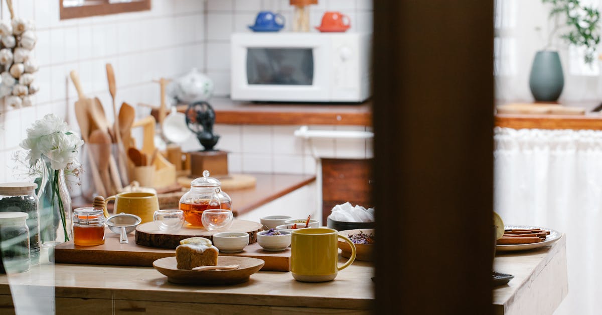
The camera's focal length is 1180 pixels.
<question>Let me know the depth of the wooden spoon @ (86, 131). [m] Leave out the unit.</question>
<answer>3.41</answer>
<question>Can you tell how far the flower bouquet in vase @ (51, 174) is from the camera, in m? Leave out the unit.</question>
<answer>2.43</answer>
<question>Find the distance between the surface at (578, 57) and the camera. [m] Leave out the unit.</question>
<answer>4.36</answer>
